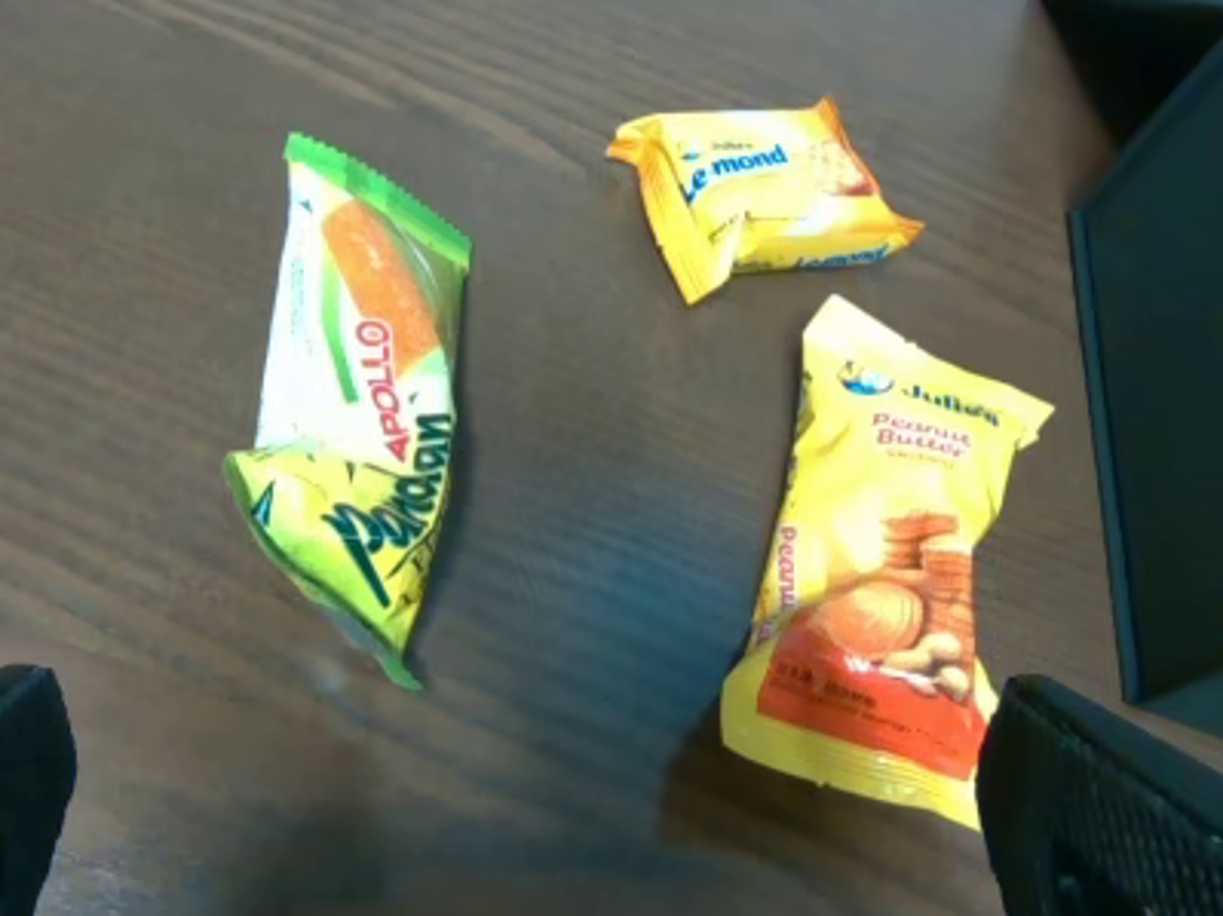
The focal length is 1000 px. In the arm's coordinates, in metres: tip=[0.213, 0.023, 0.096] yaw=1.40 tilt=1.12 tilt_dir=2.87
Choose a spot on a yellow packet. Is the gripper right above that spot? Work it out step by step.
Yellow packet: at (856, 690)
Where the gripper would land: (389, 910)
Offset right in the image ≈ 0.088 m
Offset up in the image ≈ 0.039 m
Image right, in the arm's axes = (cos(yaw), sin(yaw)) = (cos(1.40), sin(1.40)) = (0.170, 0.985)
Image up, in the arm's axes = (-sin(yaw), cos(yaw)) = (-0.985, 0.170)
Move = offset right × image right + offset up × image up = 0.088 × (0.170, 0.985) + 0.039 × (-0.985, 0.170) = (-0.023, 0.093) m
New position = tip + move = (0.213, 0.023) + (-0.023, 0.093) = (0.190, 0.116) m
Distance to move = √((-0.023)² + 0.093²) = 0.096 m
Lined up (within 0.02 m)? 0.096 ≥ 0.02, so no
